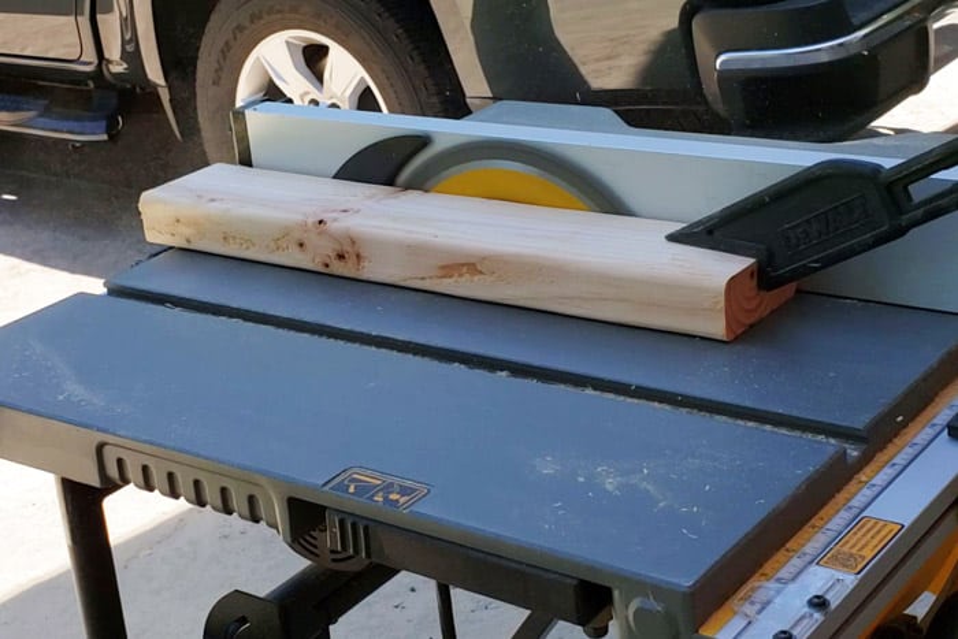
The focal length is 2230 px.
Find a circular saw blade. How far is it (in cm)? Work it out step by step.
Pixel: (507, 178)
Edge pixels: (408, 167), (622, 208)
Apparent span = √((622 − 408)² + (208 − 167)²) = 218 px
Physical span ≈ 15.3 cm
Distance from the camera = focal length × physical span / apparent span = 2230 × 15.3 / 218 = 156.5 cm
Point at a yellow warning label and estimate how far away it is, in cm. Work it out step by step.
Pixel: (860, 545)
Edge pixels: (825, 567), (894, 522)
Apparent span = √((894 − 825)² + (567 − 522)²) = 82 px
Physical span ≈ 4.4 cm
Distance from the camera = focal length × physical span / apparent span = 2230 × 4.4 / 82 = 119.7 cm
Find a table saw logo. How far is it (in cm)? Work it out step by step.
Pixel: (378, 487)
Edge pixels: (326, 482), (424, 496)
Apparent span = √((424 − 326)² + (496 − 482)²) = 99 px
Physical span ≈ 5.6 cm
Distance from the camera = focal length × physical span / apparent span = 2230 × 5.6 / 99 = 126.1 cm
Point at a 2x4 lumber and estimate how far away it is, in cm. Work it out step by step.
Pixel: (463, 246)
Edge pixels: (145, 197), (786, 296)
Apparent span = √((786 − 145)² + (296 − 197)²) = 649 px
Physical span ≈ 43.8 cm
Distance from the camera = focal length × physical span / apparent span = 2230 × 43.8 / 649 = 150.5 cm
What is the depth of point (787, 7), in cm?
210.9
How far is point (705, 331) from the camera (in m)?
1.405
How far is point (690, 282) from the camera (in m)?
1.403
